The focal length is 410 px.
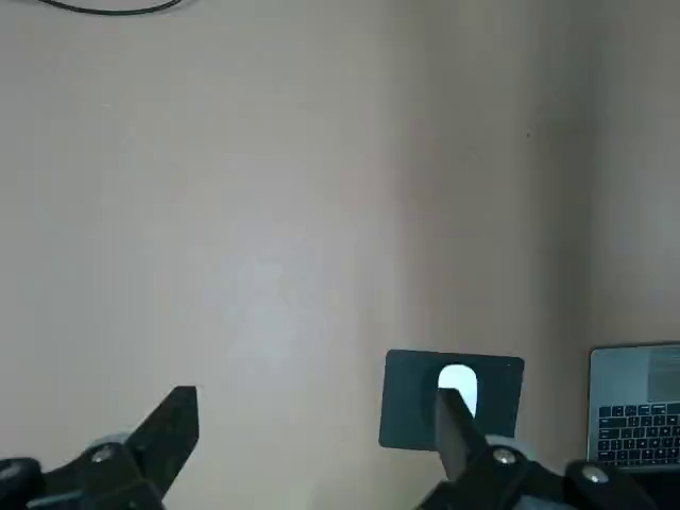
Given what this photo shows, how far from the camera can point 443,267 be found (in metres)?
0.60

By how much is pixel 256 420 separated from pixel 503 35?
0.66 metres

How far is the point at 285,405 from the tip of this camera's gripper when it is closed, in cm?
51.7

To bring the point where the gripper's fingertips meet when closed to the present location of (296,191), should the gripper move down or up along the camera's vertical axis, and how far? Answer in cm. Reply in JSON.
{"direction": "up", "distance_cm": 14.8}

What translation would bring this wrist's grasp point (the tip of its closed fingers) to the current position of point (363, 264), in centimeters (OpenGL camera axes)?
(4.0, 4.6, -44.2)

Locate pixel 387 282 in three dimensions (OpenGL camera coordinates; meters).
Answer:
(0.066, -0.031, -0.602)

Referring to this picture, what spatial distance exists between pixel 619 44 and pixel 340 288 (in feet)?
1.64

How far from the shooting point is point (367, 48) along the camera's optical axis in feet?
1.81

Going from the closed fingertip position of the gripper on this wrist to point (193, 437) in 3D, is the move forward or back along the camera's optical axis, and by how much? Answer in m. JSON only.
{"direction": "back", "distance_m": 0.020}

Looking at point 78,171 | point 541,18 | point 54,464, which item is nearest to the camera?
point 541,18

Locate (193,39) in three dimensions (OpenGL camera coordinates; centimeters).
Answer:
(-20.1, 30.0, -55.4)

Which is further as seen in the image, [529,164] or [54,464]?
[54,464]

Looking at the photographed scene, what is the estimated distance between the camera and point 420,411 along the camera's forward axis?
0.63 meters

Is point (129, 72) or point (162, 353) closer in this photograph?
point (129, 72)

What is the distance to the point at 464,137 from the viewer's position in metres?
0.57

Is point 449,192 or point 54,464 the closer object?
point 449,192

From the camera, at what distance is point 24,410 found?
0.65 meters

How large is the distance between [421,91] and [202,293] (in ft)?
1.39

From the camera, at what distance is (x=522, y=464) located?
0.09m

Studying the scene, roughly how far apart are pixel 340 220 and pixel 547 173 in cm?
29.6

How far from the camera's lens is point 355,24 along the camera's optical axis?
0.55m

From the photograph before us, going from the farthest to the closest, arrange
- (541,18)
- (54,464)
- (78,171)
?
(54,464) → (78,171) → (541,18)

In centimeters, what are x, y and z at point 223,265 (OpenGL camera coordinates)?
(-17.3, -0.6, -60.4)

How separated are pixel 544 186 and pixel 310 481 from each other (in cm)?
57.3

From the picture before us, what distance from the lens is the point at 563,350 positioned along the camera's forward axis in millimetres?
611

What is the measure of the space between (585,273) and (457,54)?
0.36 metres

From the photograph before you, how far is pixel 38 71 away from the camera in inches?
22.26
